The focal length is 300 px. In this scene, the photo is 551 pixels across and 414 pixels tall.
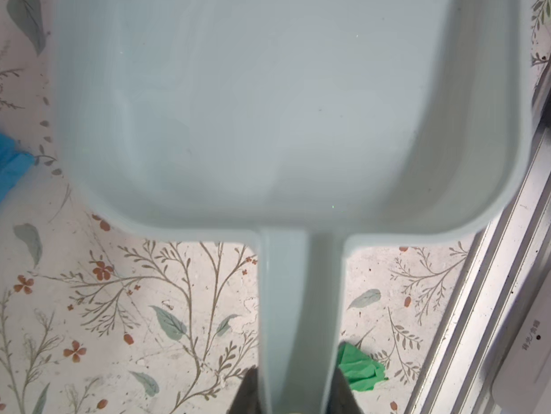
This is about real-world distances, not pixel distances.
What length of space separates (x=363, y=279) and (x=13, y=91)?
27.1 centimetres

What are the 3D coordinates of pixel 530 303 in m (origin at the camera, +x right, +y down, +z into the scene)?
(0.234, 0.083, 0.259)

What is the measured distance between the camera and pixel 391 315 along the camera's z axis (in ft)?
0.809

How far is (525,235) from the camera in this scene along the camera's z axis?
0.254 meters

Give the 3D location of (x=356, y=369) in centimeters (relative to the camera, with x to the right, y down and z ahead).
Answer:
(6.3, 11.9, 22.9)

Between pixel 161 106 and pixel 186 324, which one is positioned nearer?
pixel 161 106

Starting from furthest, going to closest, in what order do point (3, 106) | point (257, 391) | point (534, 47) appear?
point (534, 47)
point (3, 106)
point (257, 391)

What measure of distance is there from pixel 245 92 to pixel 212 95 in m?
0.010

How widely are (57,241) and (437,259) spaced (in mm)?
288

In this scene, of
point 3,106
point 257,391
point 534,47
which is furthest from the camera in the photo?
point 534,47

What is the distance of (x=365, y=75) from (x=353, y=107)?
0.034ft

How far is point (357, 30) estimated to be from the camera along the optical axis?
9.7 cm

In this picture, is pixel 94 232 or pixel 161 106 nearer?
pixel 161 106

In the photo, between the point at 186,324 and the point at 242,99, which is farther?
the point at 186,324

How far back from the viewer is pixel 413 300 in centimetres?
24.8

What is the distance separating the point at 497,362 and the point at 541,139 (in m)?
0.190

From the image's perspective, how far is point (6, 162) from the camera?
19.9 centimetres

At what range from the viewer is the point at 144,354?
227 millimetres

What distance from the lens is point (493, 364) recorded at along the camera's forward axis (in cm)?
26.2

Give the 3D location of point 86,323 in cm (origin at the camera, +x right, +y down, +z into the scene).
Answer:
(-13.3, 7.8, 22.1)

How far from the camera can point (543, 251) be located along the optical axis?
0.834 feet

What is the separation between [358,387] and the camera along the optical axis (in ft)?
0.747

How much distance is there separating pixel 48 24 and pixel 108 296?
171mm
